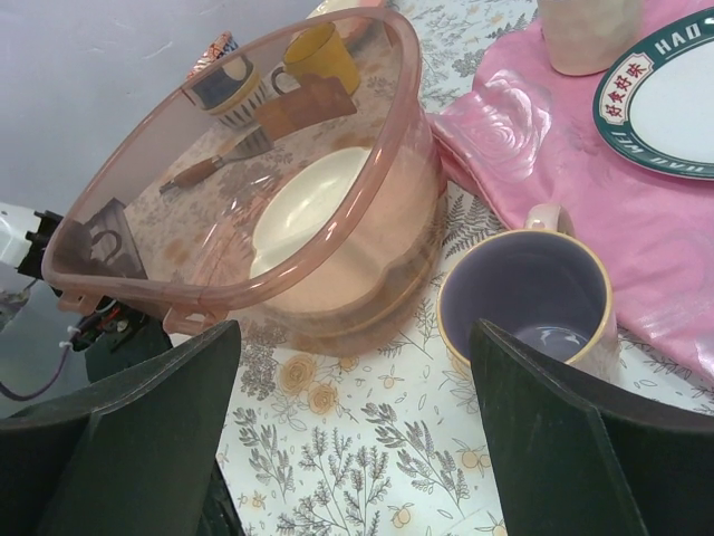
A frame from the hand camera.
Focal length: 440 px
To line the gripper up with the yellow mug at (318, 53), it needs to move 4.3 cm left.
From the fingertips, the distance to the blue-rimmed plate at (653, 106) comes to 37.4 cm.
The yellow mug at (318, 53) lies ahead of the gripper tips, along the gripper axis, by 40.5 cm.
